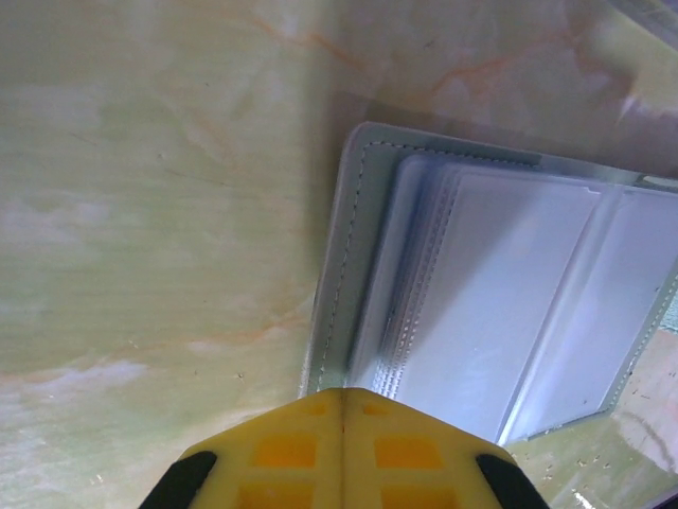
In terms of distance to the camera, which is greater: the spot at pixel x=550, y=415 or the spot at pixel x=261, y=303?
1. the spot at pixel x=261, y=303 2. the spot at pixel x=550, y=415
Answer: 2
Checking: how far is the spot at pixel x=434, y=423 from my camera right now?
1. 44 millimetres 2. 73 millimetres
Answer: 2
Calculate the distance from the spot at pixel x=434, y=423 to the spot at pixel x=550, y=415.
1. 199 millimetres 2. 108 millimetres
Answer: 2
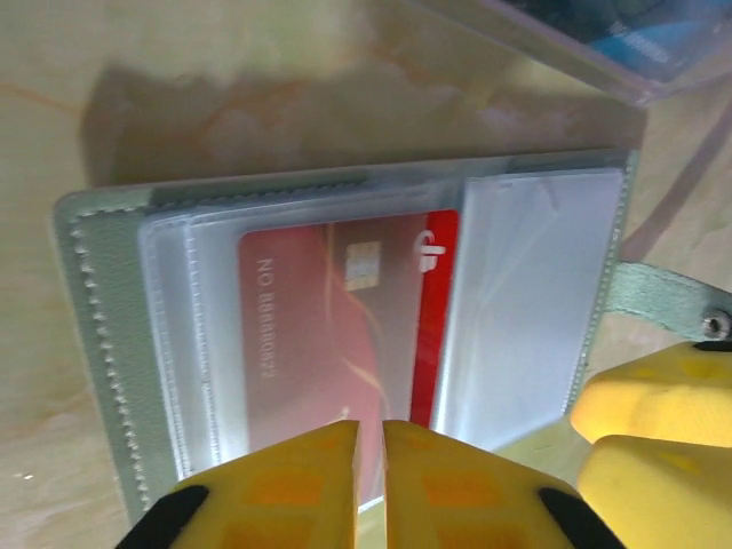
In terms of distance to the camera, which is greater: the spot at pixel x=523, y=136 or the spot at pixel x=292, y=341?
1. the spot at pixel x=523, y=136 2. the spot at pixel x=292, y=341
Answer: 1
Checking: how far is the spot at pixel x=649, y=62 from my camera right now?
1. 191 millimetres 2. 123 millimetres
Answer: 2
Calculate the distance from the spot at pixel x=649, y=62 to the spot at pixel x=523, y=136.
1. 76 millimetres 2. 22 millimetres 3. 41 millimetres
Answer: 3
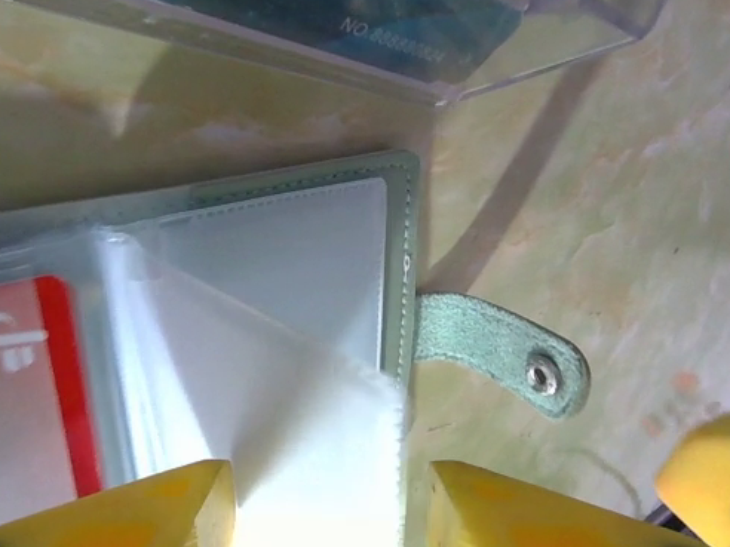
In terms of distance to the camera, which is greater: the spot at pixel x=340, y=150 or the spot at pixel x=73, y=39?
1. the spot at pixel x=73, y=39 2. the spot at pixel x=340, y=150
Answer: 2
Checking: how far is the spot at pixel x=135, y=186 from my camera right now?
1. 102 millimetres 2. 58 millimetres
Answer: 1
Calculate the distance from the spot at pixel x=340, y=150 to the spot at pixel x=690, y=518.
1. 25 millimetres 2. 100 millimetres 3. 50 millimetres
Answer: 2
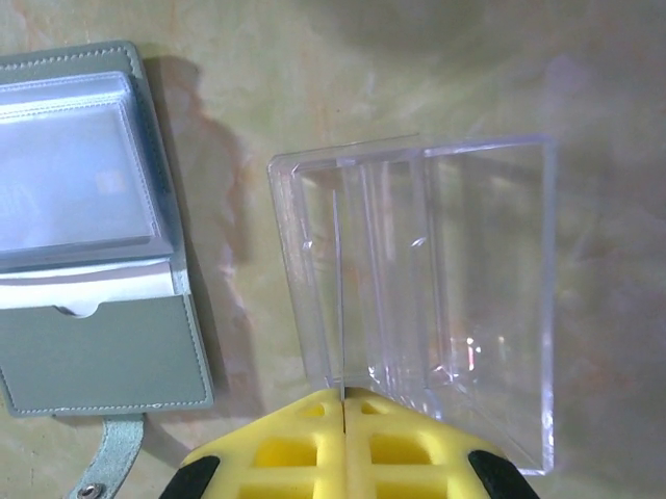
In terms of distance to the camera, which is greater: the spot at pixel x=207, y=462 or the spot at pixel x=317, y=359?
1. the spot at pixel x=207, y=462 2. the spot at pixel x=317, y=359
Answer: 2
Checking: how far is the spot at pixel x=1, y=273 from my camera right now?
1. 176 millimetres 2. 112 millimetres
Answer: 1
Calculate the distance from the spot at pixel x=600, y=415 to the spot at pixel x=207, y=462.
1. 679 millimetres 2. 198 millimetres 3. 1258 millimetres 4. 366 millimetres
Answer: 2
